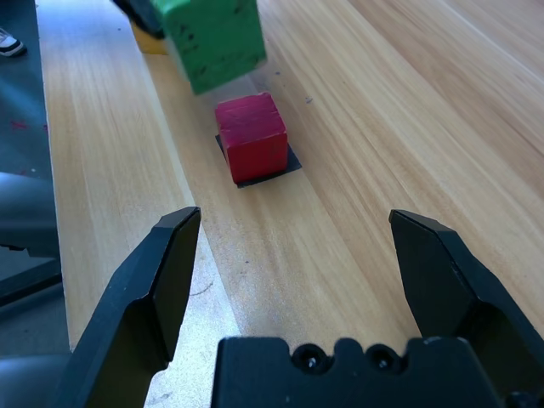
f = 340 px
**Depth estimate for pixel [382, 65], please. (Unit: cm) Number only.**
29.7

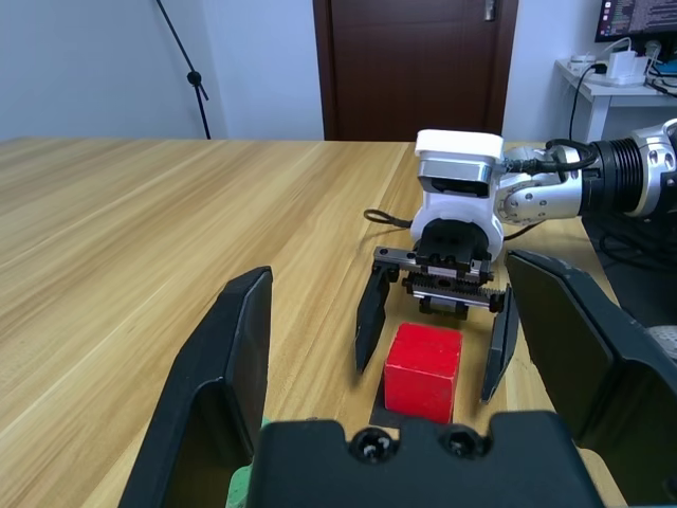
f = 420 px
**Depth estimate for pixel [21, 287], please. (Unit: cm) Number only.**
39.3

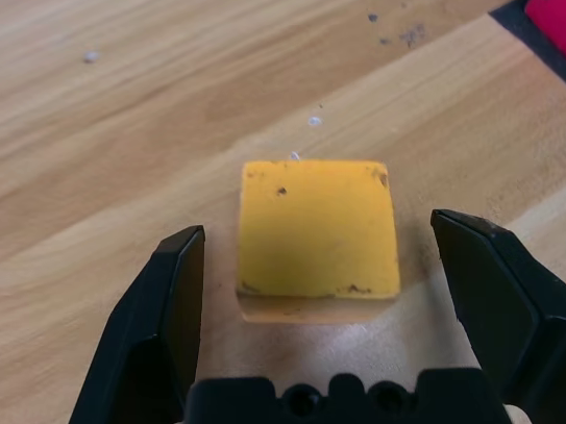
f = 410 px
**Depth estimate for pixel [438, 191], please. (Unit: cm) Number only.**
15.5

